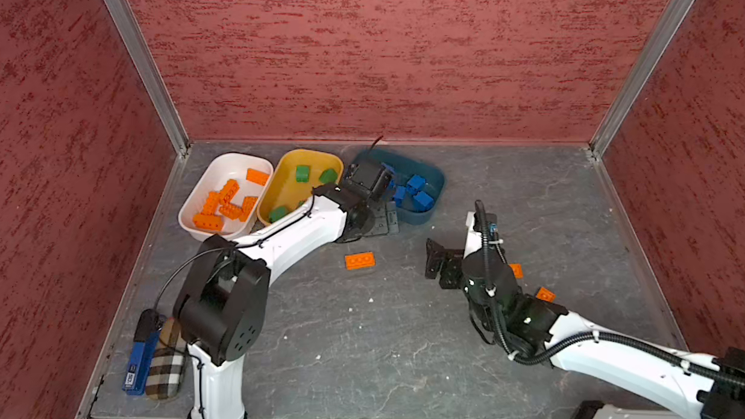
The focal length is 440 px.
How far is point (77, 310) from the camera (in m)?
0.843
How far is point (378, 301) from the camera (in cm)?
94.1
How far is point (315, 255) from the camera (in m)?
1.015
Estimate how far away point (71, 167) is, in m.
0.822
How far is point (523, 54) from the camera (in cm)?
103.9
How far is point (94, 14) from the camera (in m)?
0.897
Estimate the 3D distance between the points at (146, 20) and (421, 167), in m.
0.723
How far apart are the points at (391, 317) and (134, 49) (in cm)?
84.5
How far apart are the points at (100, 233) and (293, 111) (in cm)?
53.8
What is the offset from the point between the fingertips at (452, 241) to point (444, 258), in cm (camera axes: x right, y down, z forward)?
-3.0, 1.9, -8.7
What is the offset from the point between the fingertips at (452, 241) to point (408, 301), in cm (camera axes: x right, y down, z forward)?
-7.4, 14.3, 10.6
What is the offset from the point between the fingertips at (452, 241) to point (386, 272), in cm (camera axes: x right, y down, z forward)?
-12.1, 9.0, 15.0
